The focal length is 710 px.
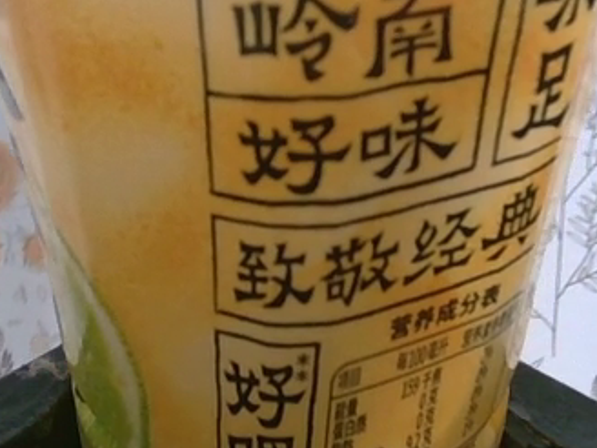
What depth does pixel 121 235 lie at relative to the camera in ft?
0.207

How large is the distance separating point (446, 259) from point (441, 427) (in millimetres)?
21

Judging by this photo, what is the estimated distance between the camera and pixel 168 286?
2.51 inches

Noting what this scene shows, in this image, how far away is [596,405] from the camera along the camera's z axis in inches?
3.53

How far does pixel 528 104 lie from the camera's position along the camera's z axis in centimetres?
6.1

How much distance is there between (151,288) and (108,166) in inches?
0.47

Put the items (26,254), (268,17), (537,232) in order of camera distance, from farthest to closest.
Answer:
1. (26,254)
2. (537,232)
3. (268,17)

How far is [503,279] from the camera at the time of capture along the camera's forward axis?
0.072 m

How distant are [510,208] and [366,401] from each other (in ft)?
0.076

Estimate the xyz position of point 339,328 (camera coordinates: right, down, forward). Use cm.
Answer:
(0.4, 0.9, 6.5)

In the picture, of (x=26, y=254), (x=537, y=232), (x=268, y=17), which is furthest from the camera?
(x=26, y=254)

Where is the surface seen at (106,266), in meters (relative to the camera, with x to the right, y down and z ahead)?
(-0.018, 0.004, 0.066)

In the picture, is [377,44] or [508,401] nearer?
[377,44]

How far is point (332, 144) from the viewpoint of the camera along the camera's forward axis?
0.056m

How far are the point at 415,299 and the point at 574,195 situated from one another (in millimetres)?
285

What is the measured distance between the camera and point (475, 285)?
0.069 m

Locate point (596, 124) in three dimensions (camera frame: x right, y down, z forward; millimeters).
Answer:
(136, -46, 329)

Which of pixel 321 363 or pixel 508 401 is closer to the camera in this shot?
pixel 321 363

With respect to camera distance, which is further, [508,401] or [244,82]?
[508,401]

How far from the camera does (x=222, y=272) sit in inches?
2.43

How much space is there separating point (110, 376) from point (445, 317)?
3.5 centimetres

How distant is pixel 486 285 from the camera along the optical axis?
0.070 metres
